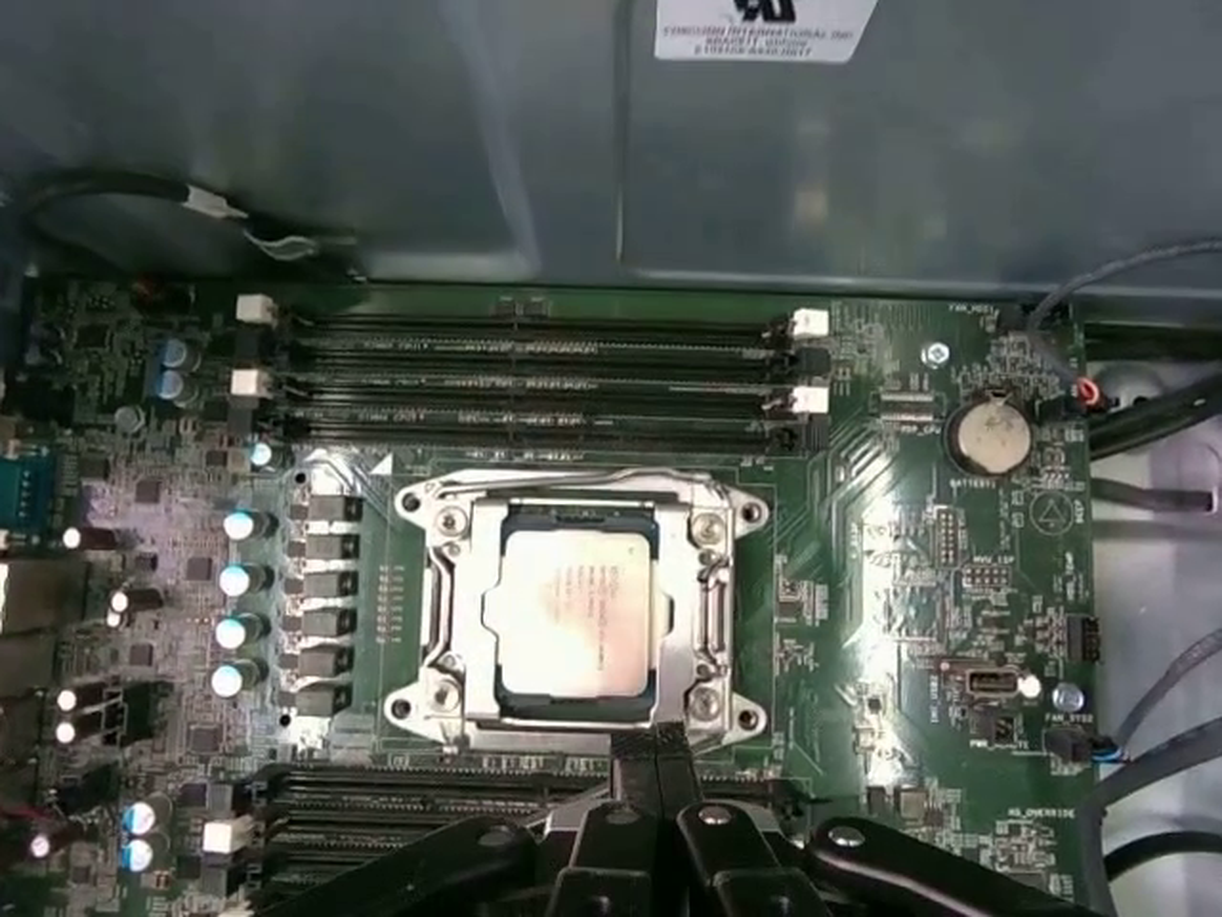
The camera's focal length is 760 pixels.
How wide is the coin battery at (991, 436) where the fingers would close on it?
2.3 centimetres
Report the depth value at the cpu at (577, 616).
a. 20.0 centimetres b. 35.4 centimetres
a. 20.0 centimetres
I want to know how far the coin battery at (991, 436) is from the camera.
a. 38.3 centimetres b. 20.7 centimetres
b. 20.7 centimetres
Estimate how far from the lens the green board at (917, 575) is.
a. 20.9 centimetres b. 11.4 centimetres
a. 20.9 centimetres
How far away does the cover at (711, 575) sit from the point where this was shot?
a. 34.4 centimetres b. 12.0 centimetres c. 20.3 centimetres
c. 20.3 centimetres
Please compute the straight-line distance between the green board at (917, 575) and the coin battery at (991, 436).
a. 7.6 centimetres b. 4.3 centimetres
b. 4.3 centimetres
